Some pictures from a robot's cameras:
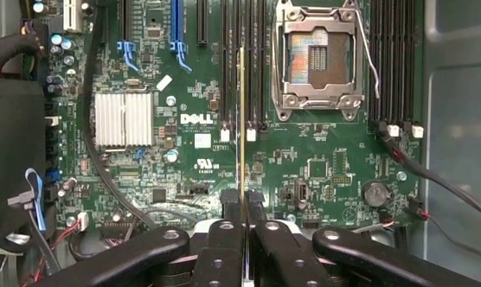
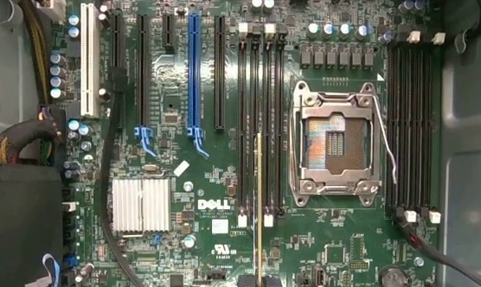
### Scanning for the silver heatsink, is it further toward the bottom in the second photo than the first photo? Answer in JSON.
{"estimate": "yes"}

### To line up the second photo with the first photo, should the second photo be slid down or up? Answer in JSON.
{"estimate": "up"}

